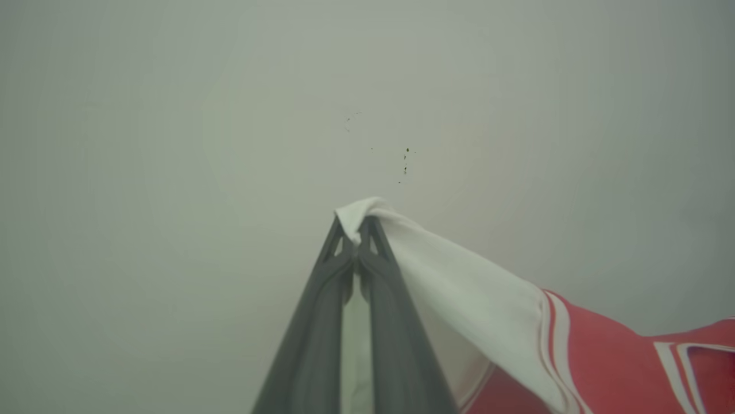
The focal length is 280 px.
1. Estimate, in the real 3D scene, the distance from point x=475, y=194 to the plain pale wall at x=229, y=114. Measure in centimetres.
~33.6 cm.
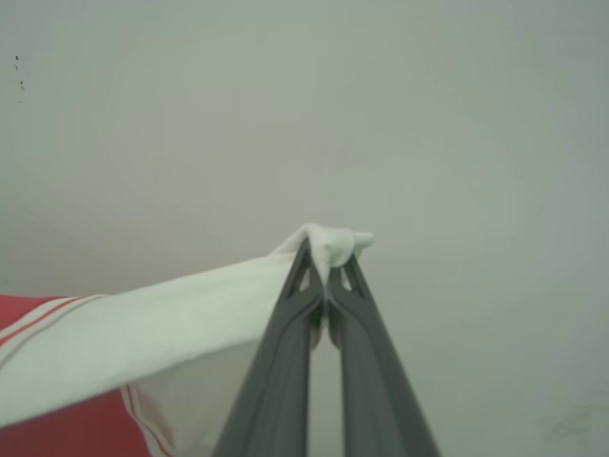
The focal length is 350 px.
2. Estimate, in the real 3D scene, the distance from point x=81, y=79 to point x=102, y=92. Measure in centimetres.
~2.5 cm.
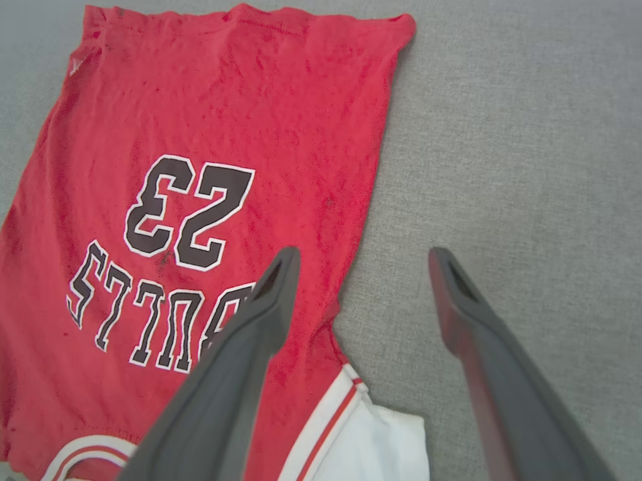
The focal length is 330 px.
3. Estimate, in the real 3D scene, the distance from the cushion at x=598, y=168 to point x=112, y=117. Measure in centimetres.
~38.9 cm.
